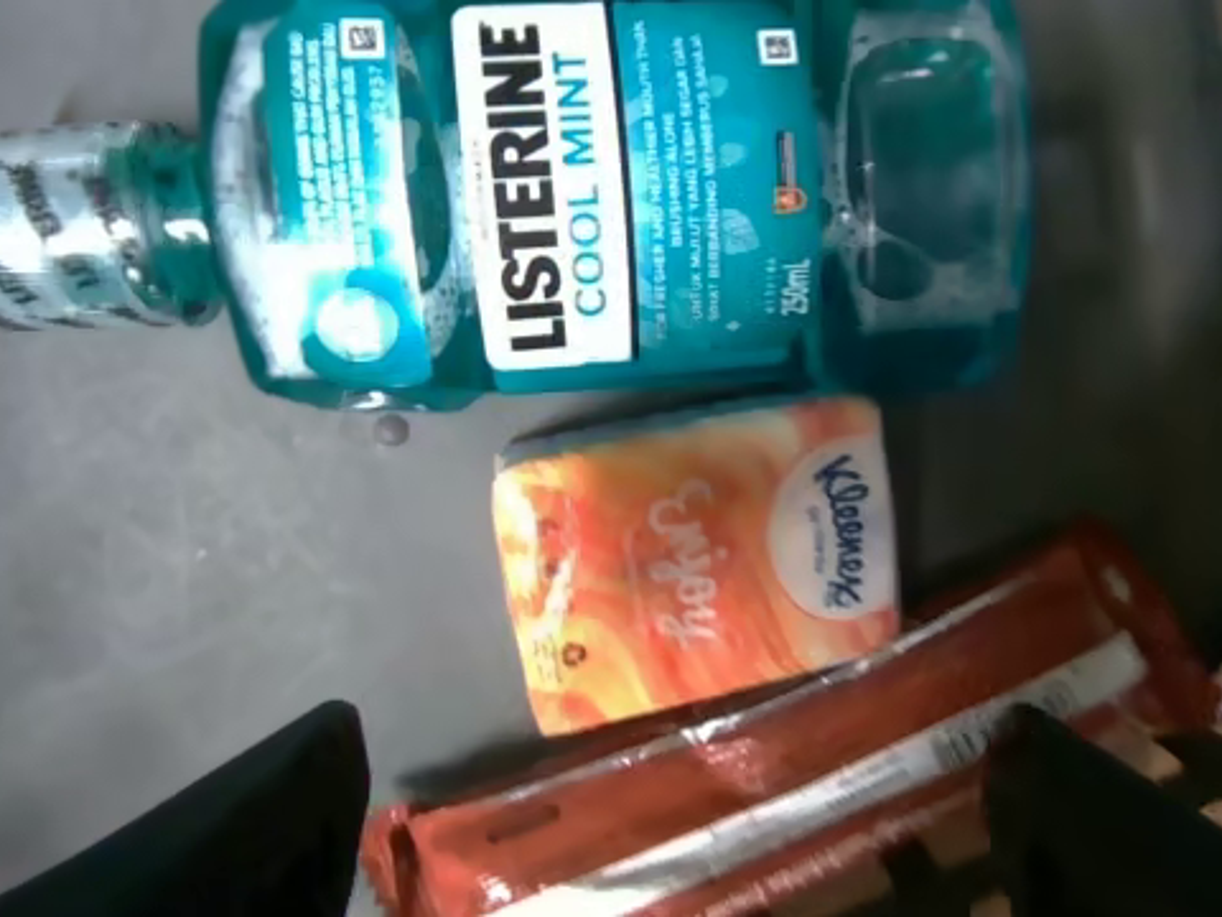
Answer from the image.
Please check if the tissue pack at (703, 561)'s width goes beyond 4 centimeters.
yes
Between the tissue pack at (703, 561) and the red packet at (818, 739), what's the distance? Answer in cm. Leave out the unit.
4.4
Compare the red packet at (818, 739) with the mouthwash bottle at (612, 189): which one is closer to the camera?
mouthwash bottle
